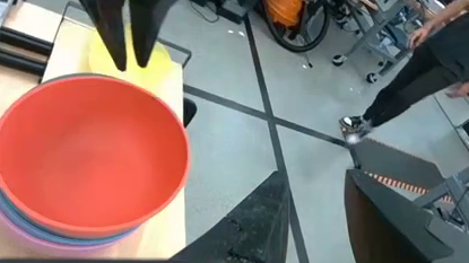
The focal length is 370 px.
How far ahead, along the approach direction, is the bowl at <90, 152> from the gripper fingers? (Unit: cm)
roughly 22.3 cm
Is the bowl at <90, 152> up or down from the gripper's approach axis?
down
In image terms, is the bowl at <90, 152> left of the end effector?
yes
